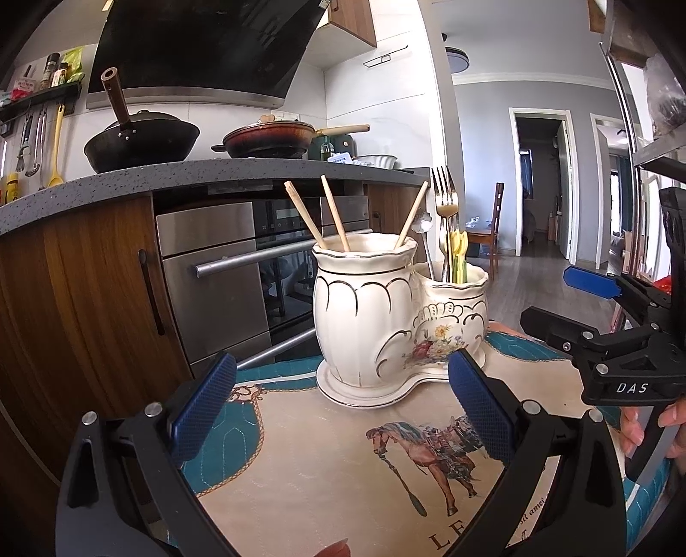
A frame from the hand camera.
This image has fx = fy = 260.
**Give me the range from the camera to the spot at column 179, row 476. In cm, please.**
3.8 cm

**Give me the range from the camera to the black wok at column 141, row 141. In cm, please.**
42.7 cm

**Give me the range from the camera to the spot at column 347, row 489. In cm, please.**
14.8 cm

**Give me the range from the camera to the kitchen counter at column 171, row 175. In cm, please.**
34.5 cm

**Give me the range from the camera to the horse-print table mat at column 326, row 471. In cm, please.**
16.5 cm

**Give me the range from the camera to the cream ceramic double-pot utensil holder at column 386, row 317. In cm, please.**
18.9 cm

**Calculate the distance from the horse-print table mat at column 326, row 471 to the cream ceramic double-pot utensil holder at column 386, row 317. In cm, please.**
13.1 cm

